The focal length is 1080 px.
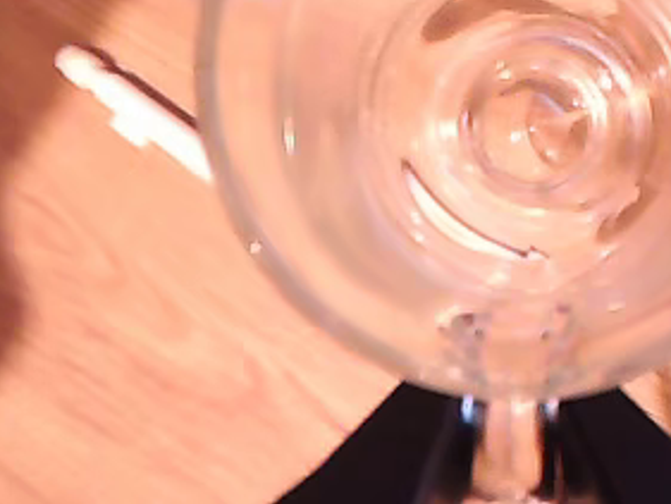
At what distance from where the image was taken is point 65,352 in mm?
293

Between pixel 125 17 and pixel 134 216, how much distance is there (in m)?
0.050

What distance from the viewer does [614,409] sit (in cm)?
10.8

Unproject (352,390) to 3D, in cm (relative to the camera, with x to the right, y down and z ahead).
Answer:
(0.4, 3.2, 25.7)

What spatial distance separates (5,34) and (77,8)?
2.3cm

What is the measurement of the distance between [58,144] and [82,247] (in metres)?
0.027

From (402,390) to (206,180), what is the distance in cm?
16.1

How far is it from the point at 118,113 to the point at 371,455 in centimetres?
19.4

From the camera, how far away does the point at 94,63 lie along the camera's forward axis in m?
0.281

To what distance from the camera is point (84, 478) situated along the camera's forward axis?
293 millimetres

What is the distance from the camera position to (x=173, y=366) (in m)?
0.279

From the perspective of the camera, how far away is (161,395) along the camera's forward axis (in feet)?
0.923

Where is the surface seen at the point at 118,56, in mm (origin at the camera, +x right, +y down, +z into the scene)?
(-54, -50, 280)

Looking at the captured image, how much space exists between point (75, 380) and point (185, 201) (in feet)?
0.183

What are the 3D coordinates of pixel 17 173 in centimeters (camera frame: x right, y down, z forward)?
(-8.1, -2.1, 29.6)

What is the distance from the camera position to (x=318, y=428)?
0.262 metres

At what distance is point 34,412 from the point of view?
29.9 cm

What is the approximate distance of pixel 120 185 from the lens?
0.282 meters
